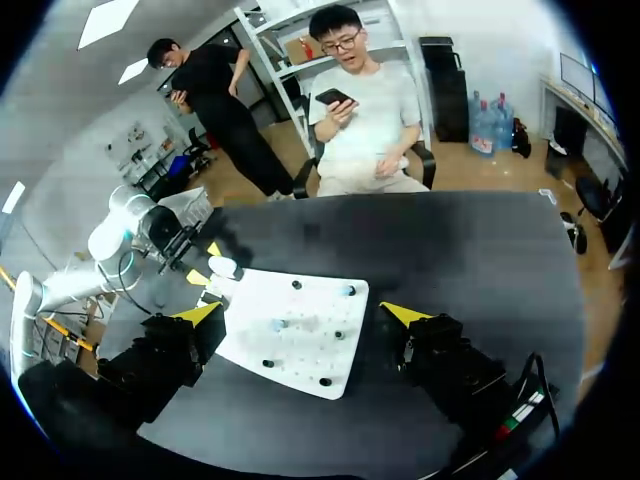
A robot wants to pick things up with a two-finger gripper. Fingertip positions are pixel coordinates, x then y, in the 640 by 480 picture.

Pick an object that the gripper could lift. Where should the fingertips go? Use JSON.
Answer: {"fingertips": [[320, 393], [331, 370]]}

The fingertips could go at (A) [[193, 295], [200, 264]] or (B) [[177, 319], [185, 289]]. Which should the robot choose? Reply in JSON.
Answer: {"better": "A", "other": "misses"}

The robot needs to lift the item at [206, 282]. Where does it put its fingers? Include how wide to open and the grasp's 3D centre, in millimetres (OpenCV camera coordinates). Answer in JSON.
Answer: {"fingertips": [[192, 290], [204, 271]], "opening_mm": 44, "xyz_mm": [-201, 88, 344]}

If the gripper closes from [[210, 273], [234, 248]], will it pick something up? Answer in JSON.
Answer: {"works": true}

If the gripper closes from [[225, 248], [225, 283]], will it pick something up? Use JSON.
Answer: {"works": true}

